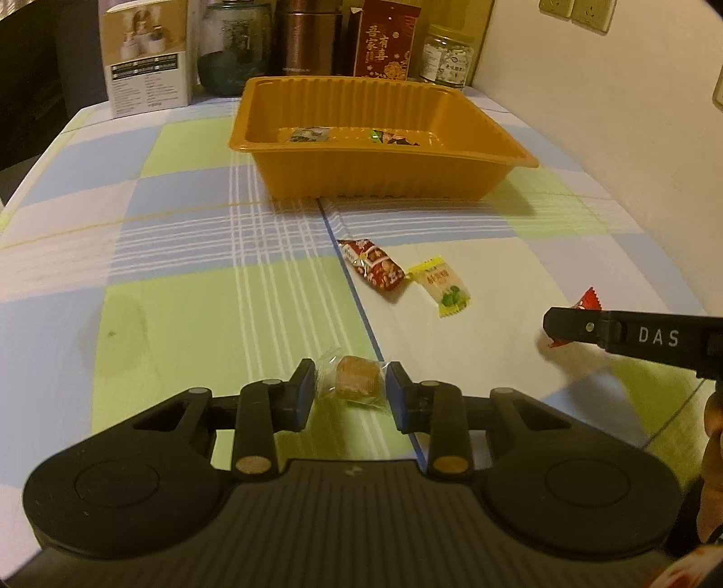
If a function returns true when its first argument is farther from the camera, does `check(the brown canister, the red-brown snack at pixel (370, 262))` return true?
yes
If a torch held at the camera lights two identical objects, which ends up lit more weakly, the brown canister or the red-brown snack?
the brown canister
